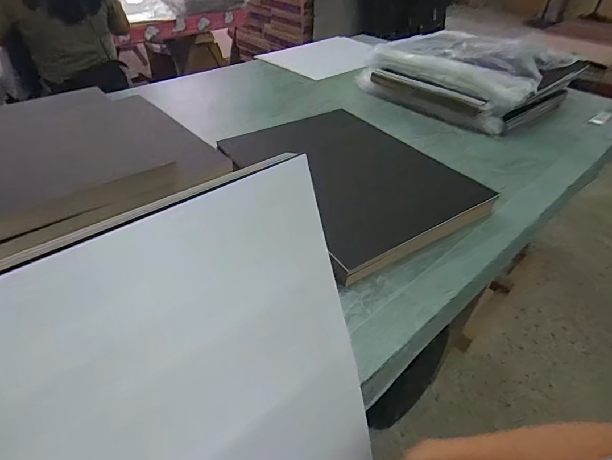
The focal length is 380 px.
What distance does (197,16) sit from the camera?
2.273 m

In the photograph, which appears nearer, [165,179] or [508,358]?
[165,179]

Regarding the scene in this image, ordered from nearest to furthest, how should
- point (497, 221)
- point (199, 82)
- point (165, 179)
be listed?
1. point (165, 179)
2. point (497, 221)
3. point (199, 82)

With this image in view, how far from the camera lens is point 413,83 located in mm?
1199

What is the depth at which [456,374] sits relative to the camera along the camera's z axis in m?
1.436

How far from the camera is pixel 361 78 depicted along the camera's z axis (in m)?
1.315

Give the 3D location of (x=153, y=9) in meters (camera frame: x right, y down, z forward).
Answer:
(-0.863, -1.247, 2.159)

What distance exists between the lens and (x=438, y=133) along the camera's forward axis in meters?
1.031

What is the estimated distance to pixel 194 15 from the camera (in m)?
2.269

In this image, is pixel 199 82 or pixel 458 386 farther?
pixel 199 82

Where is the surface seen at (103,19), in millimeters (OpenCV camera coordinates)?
(-793, -825, 1493)

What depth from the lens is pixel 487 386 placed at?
1421mm

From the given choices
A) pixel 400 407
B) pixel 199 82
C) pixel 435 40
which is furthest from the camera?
pixel 199 82

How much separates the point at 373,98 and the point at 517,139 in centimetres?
44.1

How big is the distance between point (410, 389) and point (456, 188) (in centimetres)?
65.6

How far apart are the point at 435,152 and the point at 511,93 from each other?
0.789 ft

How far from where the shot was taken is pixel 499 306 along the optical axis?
161.6 cm

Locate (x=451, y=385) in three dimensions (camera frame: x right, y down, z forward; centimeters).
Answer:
(54.5, 58.4, 142.8)

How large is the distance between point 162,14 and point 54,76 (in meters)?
0.906

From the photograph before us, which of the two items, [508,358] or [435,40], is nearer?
[435,40]

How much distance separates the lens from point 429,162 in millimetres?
927

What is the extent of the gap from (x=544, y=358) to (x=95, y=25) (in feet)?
7.431

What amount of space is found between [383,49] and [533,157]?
572 mm
